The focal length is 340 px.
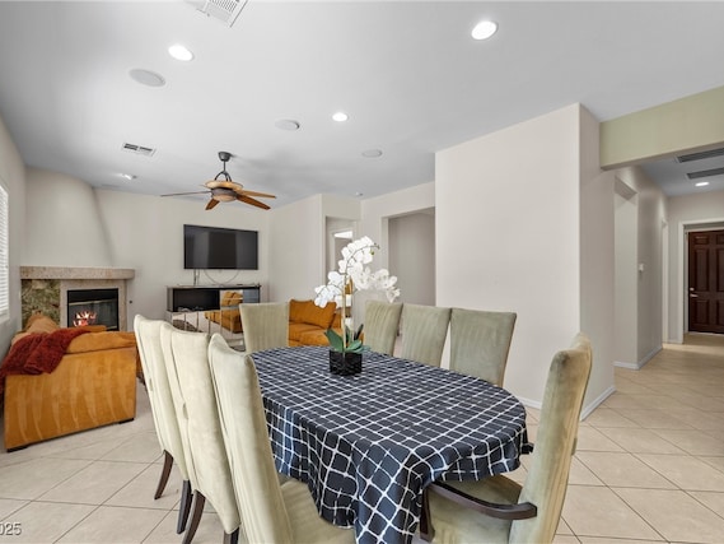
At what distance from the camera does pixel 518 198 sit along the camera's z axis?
10.3 ft

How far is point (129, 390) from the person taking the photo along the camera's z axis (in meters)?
2.75

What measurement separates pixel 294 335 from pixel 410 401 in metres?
3.59

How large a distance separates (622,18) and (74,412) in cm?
435

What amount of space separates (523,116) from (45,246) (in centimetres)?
571

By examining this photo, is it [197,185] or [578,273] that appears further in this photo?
[197,185]

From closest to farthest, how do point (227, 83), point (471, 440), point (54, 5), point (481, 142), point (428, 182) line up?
1. point (471, 440)
2. point (54, 5)
3. point (227, 83)
4. point (481, 142)
5. point (428, 182)

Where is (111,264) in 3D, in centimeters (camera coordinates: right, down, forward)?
(-386, -12, 522)

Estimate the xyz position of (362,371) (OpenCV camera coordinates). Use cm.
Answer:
(0, 54, 186)

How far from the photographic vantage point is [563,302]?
2.87m

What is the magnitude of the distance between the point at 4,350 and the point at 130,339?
1.26 meters

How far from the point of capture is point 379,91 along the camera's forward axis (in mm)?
2569

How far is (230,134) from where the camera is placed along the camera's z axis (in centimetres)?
332

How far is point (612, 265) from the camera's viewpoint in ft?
10.8

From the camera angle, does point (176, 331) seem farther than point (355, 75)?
No

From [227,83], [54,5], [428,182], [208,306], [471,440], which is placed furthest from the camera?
[208,306]

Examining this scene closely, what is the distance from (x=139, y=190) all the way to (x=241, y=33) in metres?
4.55

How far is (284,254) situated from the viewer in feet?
21.7

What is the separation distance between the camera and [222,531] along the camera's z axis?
1.65 meters

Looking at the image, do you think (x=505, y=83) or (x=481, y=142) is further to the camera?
(x=481, y=142)

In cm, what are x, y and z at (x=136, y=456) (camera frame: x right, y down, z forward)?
(-152, 125, 229)

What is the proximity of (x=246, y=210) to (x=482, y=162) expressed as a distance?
488 cm

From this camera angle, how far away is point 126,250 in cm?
558
